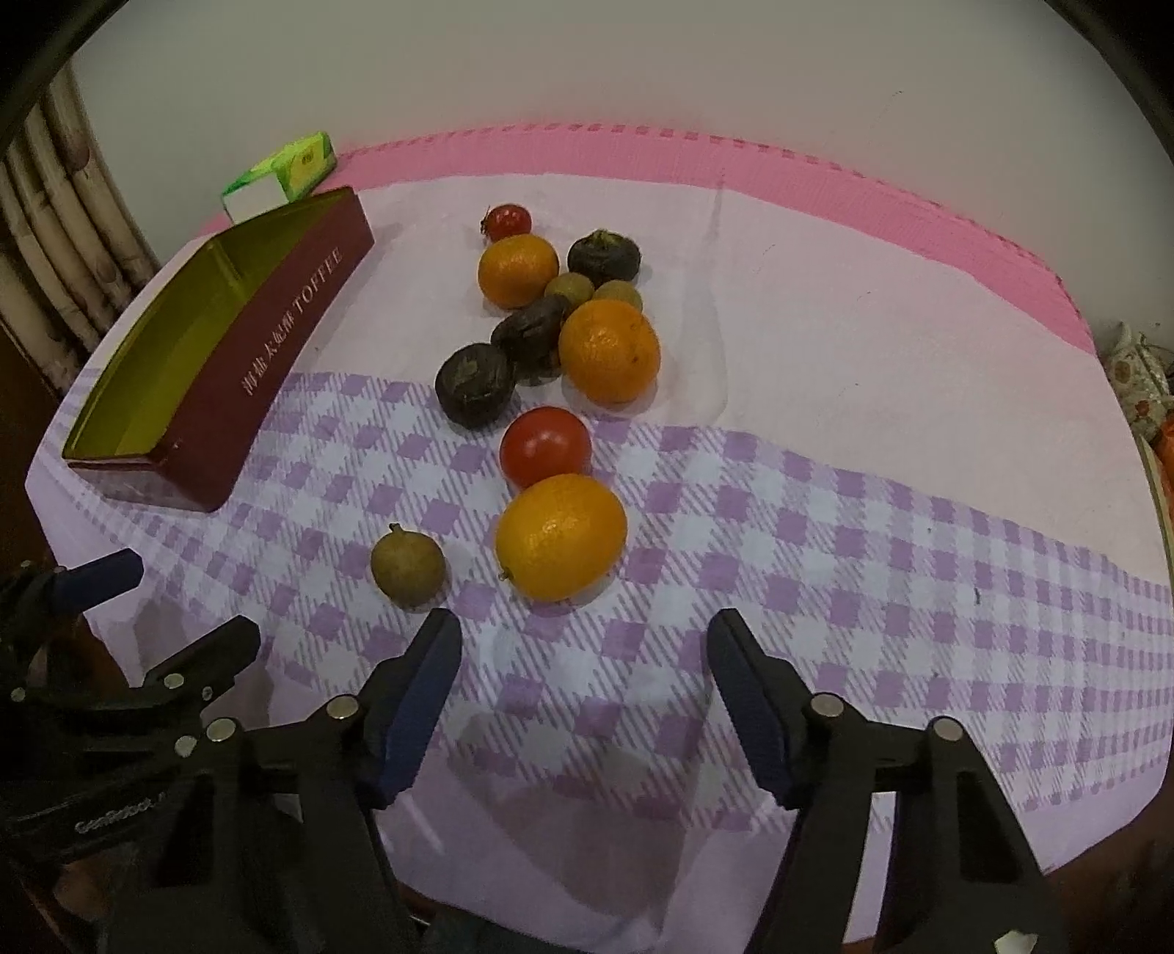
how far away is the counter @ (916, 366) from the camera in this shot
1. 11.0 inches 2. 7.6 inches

2

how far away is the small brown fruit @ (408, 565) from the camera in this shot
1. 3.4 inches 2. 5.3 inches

2

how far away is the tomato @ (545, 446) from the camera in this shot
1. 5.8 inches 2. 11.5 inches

1

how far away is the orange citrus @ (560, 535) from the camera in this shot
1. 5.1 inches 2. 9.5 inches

1

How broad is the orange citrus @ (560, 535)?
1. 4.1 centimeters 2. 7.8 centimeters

1

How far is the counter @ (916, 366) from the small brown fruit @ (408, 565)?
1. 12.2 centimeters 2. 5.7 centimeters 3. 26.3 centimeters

3

